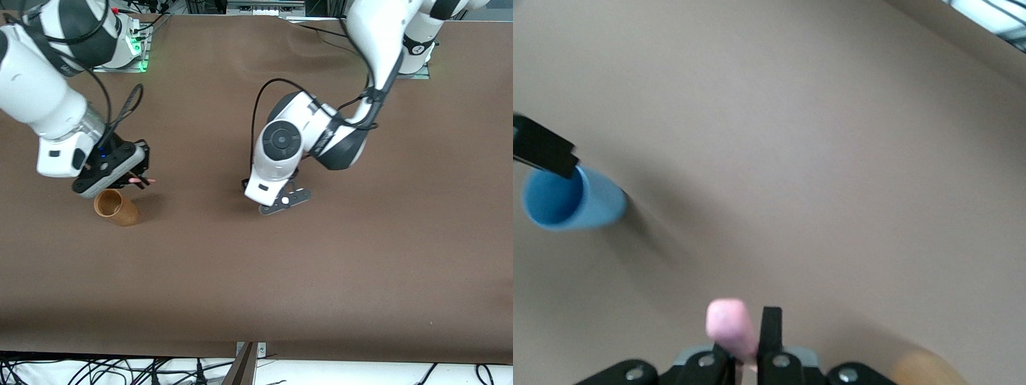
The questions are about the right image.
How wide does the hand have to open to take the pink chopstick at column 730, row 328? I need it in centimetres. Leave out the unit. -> 1.5
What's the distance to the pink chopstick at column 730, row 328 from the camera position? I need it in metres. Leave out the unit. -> 0.123
